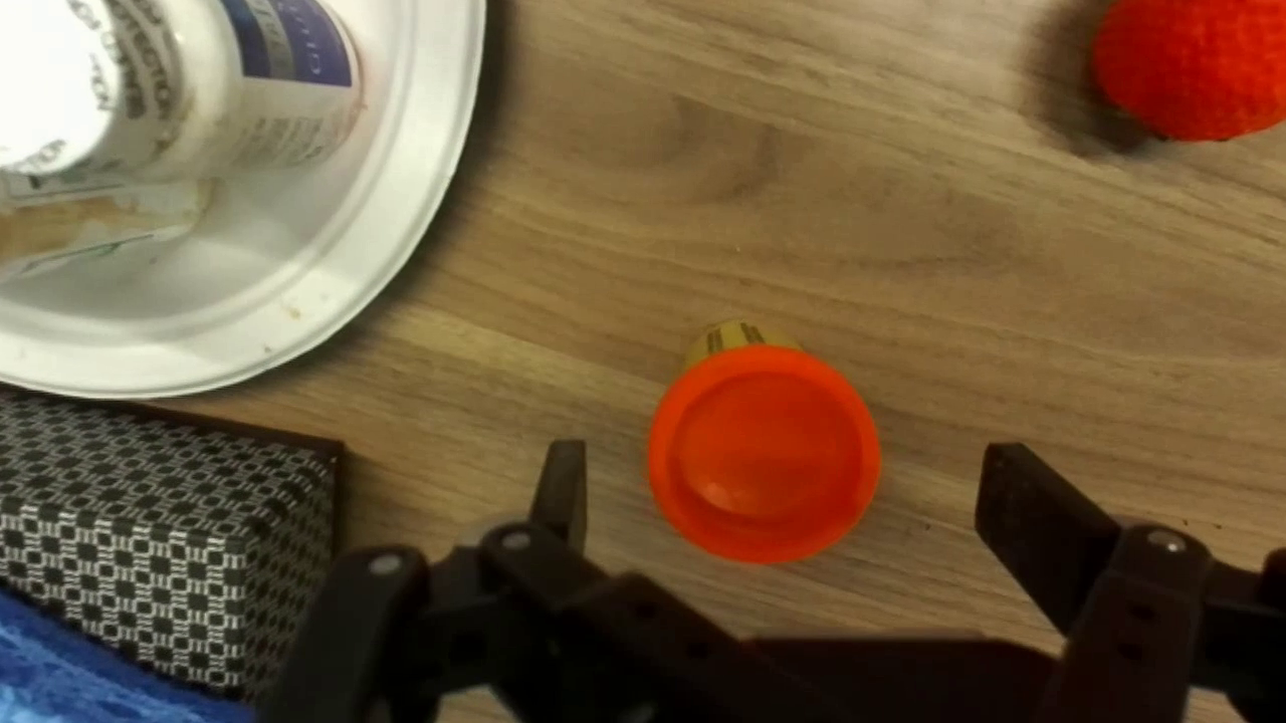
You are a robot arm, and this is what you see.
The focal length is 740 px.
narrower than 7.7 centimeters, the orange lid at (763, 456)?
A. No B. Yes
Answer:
B. Yes
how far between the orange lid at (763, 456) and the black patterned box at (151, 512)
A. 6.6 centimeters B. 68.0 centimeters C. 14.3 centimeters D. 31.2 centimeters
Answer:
C. 14.3 centimeters
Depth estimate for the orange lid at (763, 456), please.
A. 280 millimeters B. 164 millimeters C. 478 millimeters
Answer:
B. 164 millimeters
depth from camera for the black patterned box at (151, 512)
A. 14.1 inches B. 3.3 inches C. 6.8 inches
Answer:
C. 6.8 inches
